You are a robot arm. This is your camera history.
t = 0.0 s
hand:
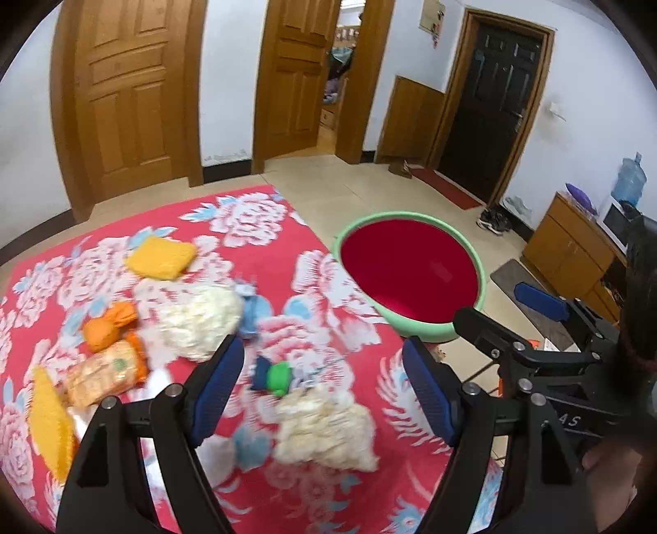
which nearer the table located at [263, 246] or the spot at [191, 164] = table located at [263, 246]
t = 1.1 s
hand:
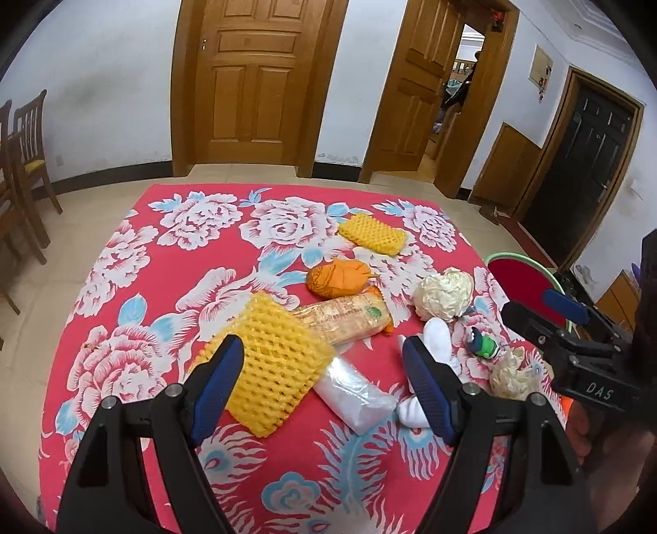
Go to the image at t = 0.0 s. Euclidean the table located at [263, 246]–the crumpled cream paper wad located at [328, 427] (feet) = 0.7
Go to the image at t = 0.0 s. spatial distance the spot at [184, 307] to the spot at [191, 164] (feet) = 5.2
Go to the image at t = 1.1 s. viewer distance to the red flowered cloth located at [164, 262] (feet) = 0.8
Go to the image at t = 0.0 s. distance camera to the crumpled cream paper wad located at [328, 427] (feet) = 0.4
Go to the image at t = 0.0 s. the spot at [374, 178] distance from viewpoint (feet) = 6.3
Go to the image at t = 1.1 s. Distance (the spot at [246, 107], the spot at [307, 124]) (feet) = 1.5
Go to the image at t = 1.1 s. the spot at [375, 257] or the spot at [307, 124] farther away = spot at [307, 124]
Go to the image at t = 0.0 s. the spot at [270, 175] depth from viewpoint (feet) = 5.5
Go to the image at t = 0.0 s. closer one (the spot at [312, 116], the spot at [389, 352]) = spot at [389, 352]
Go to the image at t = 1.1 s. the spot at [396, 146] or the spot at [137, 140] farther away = spot at [396, 146]
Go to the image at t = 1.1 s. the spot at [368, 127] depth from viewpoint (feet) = 4.9
